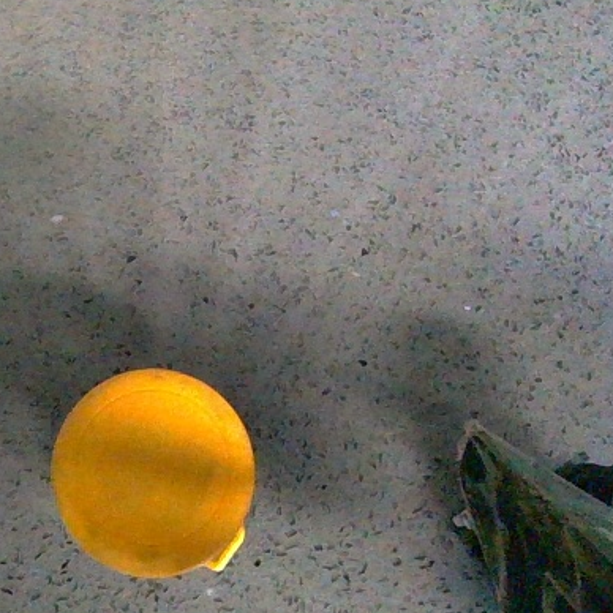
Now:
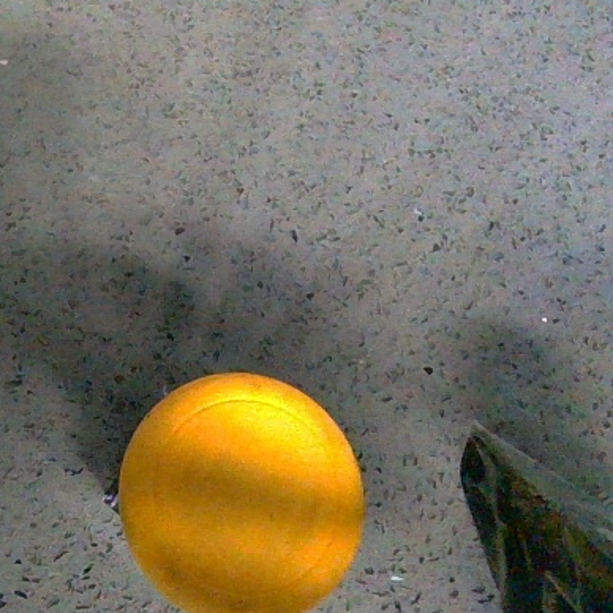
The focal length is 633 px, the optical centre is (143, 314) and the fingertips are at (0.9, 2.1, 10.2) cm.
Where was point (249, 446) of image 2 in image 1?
[153, 427]
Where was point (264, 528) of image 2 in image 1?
[167, 491]
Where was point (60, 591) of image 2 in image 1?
[41, 586]
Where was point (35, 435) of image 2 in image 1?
[12, 449]
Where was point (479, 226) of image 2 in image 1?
[402, 229]
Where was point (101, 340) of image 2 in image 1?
[67, 361]
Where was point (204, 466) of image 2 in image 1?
[116, 446]
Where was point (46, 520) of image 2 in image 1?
[26, 524]
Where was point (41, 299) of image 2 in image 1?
[12, 329]
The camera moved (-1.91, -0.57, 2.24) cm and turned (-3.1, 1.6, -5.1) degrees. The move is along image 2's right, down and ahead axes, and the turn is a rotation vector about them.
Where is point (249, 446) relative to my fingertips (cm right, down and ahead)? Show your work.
Same point in image 1: (153, 427)
Lens distortion: small
Without the rotation = (153, 427) rotated by (3.1, -1.6, 5.1) degrees = (127, 392)
Shift in x = 127 - 249 = -122 px
Pixels from centre = 127 - 143 = -16 px
Depth = (focal length * move right - pixels from centre * move ahead) / shift = (633 * (-1.91) - (-16) * 2.24) / (-122) = (-1209.03 - (-35.84)) / (-122) = -1173.19 / (-122) = 9.6 cm
Right of the camera = (x - centre x) * depth / focal length = (249 - 143) * 9.6 / 633 = 1.6 cm
Down from the camera = (y - centre y) * depth / focal length = (446 - 314) * 9.6 / 633 = 2.0 cm
Offset = (right, down, depth) - fingertips = (1.6, 2.0, 9.6) - (0.9, 2.1, 10.2) = (0.7, -0.1, -0.6) cm
Would closing now pinch that exact spot? yes
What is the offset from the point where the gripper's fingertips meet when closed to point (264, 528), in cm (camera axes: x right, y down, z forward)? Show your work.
Same point in image 1: (167, 491)
Lens distortion: small
Without the rotation = (167, 491) rotated by (3.1, -1.6, 5.1) degrees = (135, 455)
Shift in x = 135 - 264 = -129 px
Pixels from centre = 135 - 143 = -8 px
Depth = (focal length * move right - pixels from centre * move ahead) / shift = (633 * (-1.91) - (-8) * 2.24) / (-129) = (-1209.03 - (-17.92)) / (-129) = -1191.11 / (-129) = 9.2 cm
Right of the camera = (x - centre x) * depth / focal length = (264 - 143) * 9.2 / 633 = 1.8 cm
Down from the camera = (y - centre y) * depth / focal length = (528 - 314) * 9.2 / 633 = 3.1 cm
Offset = (right, down, depth) - fingertips = (1.8, 3.1, 9.2) - (0.9, 2.1, 10.2) = (0.9, 1.0, -1.0) cm
Would closing now pinch that exact spot? yes
